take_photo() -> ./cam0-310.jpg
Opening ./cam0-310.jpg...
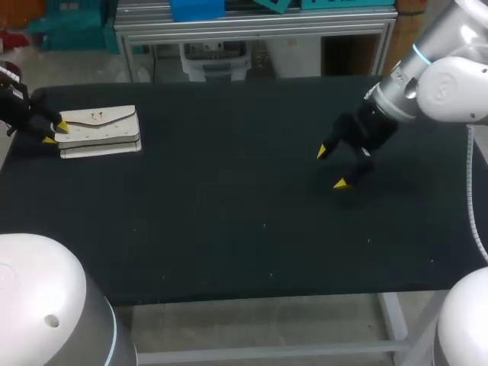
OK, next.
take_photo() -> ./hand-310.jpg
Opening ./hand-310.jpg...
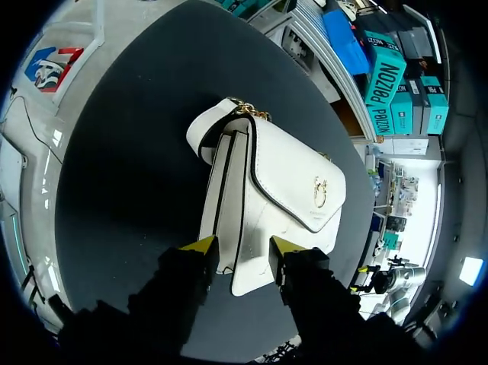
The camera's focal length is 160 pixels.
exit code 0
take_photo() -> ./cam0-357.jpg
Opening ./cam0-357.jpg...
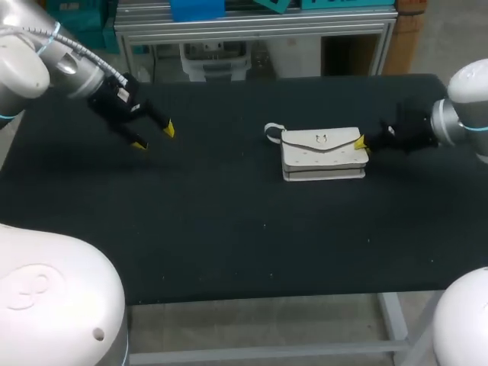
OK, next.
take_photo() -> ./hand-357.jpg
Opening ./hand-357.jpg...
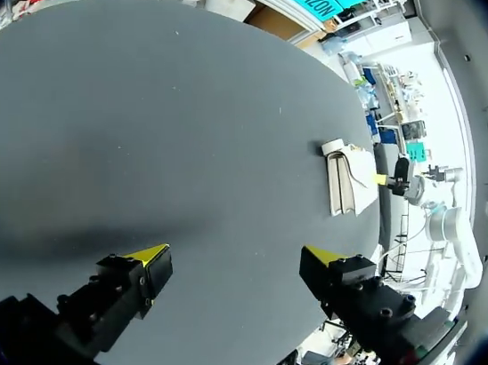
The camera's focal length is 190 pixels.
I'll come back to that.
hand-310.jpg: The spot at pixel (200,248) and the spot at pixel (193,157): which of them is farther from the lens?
spot at pixel (193,157)
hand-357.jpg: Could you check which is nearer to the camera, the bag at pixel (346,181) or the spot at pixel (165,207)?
spot at pixel (165,207)
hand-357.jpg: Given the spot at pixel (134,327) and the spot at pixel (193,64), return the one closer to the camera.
spot at pixel (134,327)
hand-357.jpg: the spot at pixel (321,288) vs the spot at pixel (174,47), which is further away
spot at pixel (174,47)
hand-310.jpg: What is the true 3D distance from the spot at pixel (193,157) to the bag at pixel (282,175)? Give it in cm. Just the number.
8.1
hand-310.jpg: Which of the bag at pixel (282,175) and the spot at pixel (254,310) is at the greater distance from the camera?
spot at pixel (254,310)
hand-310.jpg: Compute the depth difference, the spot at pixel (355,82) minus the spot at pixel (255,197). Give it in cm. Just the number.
40.4
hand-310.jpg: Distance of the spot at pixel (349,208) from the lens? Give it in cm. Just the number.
40.4
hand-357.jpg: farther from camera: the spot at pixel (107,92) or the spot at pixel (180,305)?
spot at pixel (180,305)
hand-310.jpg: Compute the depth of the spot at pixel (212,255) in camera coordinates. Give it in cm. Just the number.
9.2
